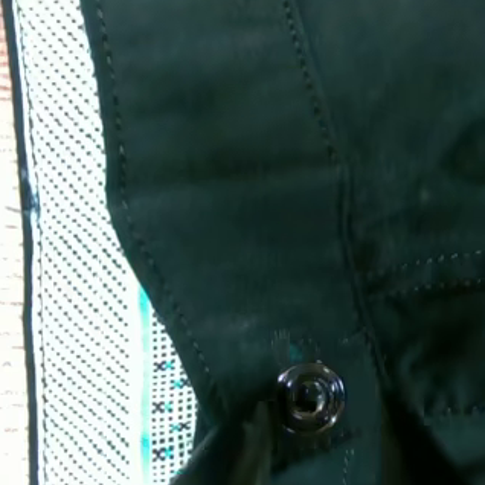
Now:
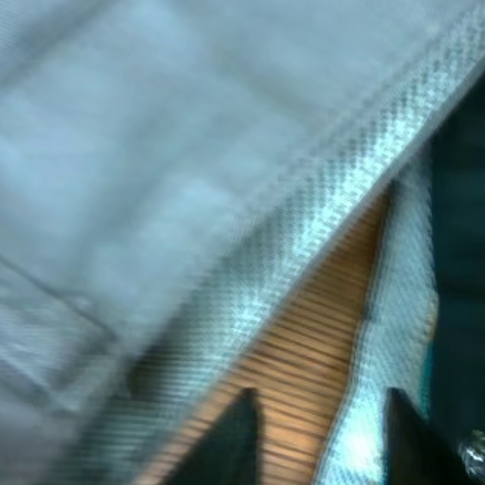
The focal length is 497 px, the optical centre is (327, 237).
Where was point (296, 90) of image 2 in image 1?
out of view
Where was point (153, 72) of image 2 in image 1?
out of view
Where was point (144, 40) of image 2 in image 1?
out of view
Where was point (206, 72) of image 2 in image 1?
out of view
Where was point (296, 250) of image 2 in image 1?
out of view
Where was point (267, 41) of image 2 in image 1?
out of view
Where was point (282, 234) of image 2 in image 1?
out of view
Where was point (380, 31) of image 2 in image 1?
out of view
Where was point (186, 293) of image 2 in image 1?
out of view
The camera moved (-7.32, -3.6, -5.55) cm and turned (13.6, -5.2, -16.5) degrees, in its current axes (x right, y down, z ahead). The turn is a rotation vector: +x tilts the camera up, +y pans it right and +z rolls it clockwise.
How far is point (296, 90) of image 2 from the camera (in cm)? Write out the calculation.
In image 1: out of view, so can't triangulate
Estimated depth ≈ 8.6 cm
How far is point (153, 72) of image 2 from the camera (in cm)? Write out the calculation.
In image 1: out of view, so can't triangulate
Estimated depth ≈ 7.9 cm
